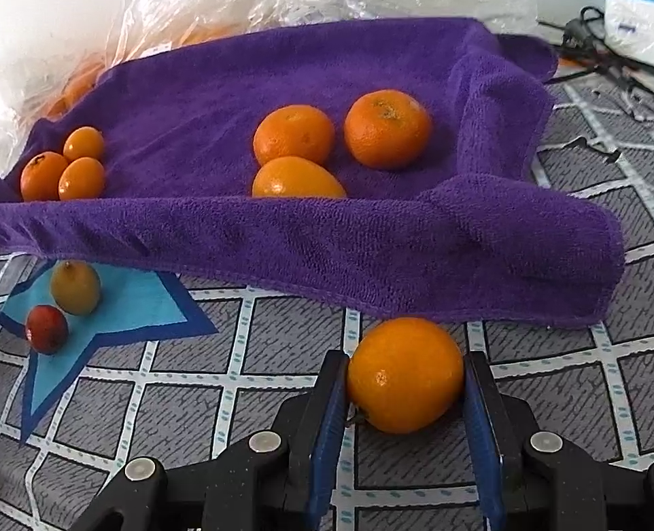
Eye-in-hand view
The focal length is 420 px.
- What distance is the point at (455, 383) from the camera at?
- 10.4 cm
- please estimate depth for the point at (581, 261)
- 10.8 cm
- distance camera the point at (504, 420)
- 7.9 cm
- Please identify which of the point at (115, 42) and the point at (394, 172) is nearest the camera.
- the point at (394, 172)
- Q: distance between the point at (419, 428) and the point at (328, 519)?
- 3.9 cm
